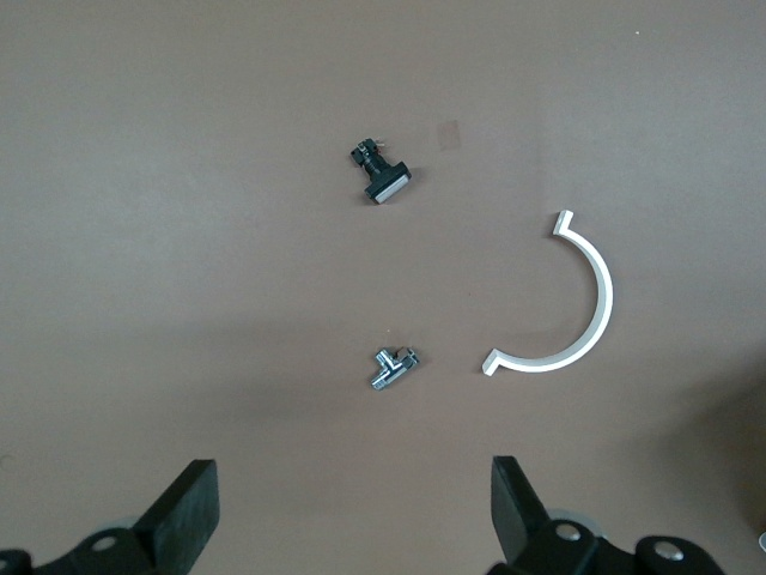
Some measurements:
How far is it from the fingertips to the small fitting at 391,368 (cm)?
=> The fingertips are 35.0 cm from the small fitting at 391,368.
